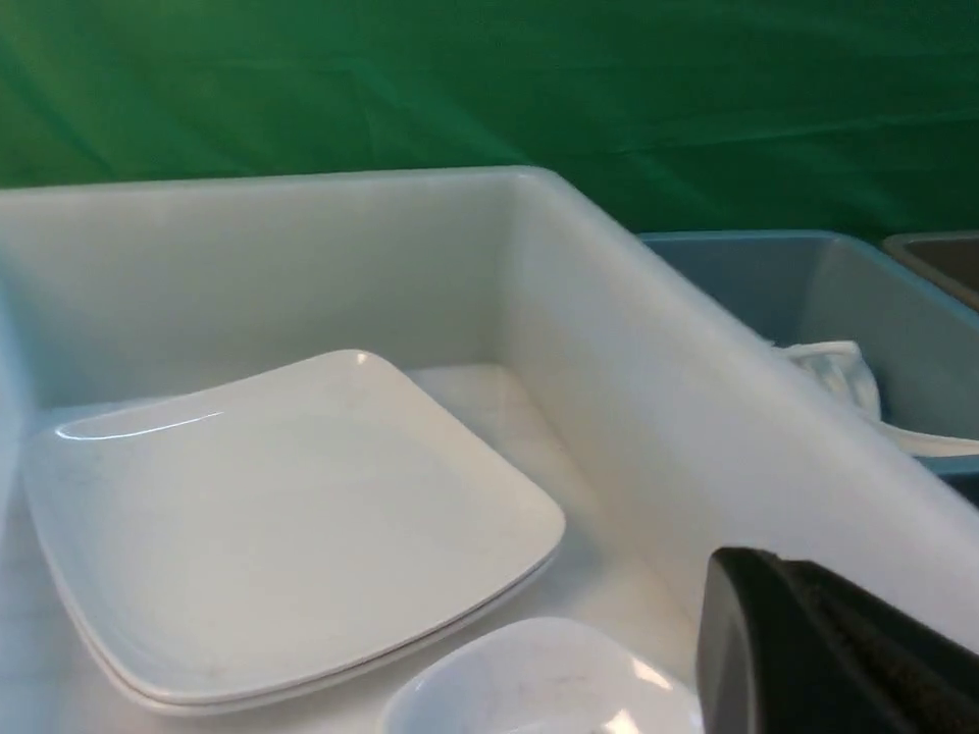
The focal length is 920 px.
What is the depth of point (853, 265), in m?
0.68
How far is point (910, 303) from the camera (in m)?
0.63
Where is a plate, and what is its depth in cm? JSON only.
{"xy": [286, 521], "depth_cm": 49.8}
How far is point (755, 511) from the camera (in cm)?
39.2
